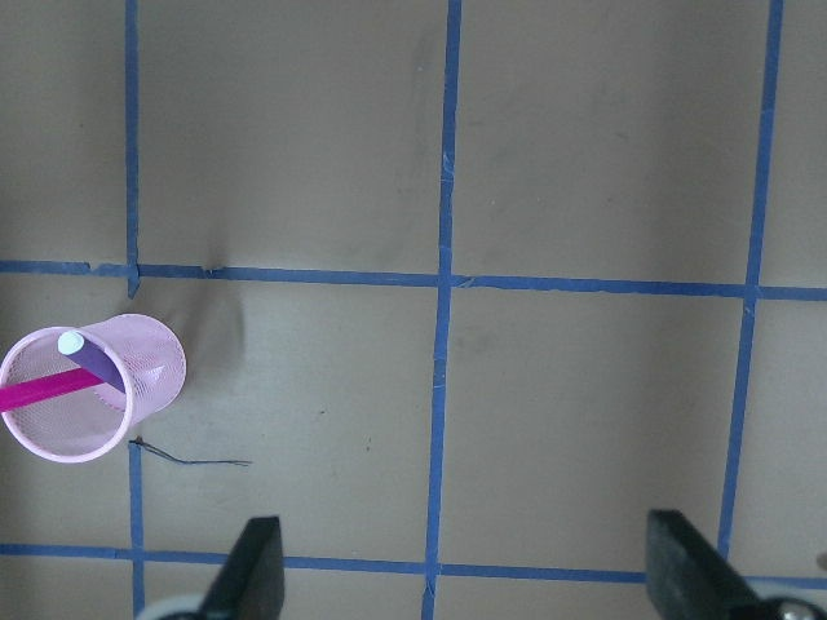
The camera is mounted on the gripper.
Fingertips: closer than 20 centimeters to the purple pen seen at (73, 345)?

No

